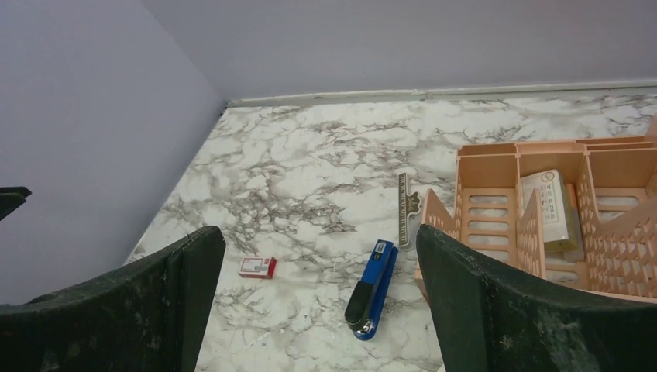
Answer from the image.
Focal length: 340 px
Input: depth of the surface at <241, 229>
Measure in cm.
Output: I'd say 71.9 centimetres.
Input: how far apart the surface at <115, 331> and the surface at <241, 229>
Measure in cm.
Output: Approximately 66.2 centimetres.
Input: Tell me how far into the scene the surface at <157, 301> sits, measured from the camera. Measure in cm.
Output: Somewhere near 9.3 centimetres.
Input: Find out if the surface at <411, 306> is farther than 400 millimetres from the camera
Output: yep
